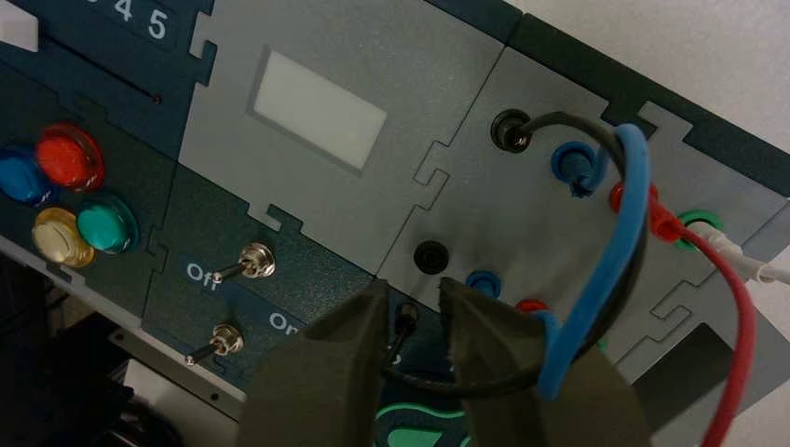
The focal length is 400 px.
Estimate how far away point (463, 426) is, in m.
0.16
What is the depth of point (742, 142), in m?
0.12
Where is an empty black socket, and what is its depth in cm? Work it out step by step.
Position in the image: (430, 256)
Opposite edges: (418, 244), (444, 270)
Size in pixels = √((444 − 418)² + (270 − 244)²) = 37 px
Actual size ≈ 1.4 cm
Distance from the camera = focal length × actual size / size in pixels = 400 × 1.4 / 37 = 15.1 cm
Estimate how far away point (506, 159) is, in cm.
13.7
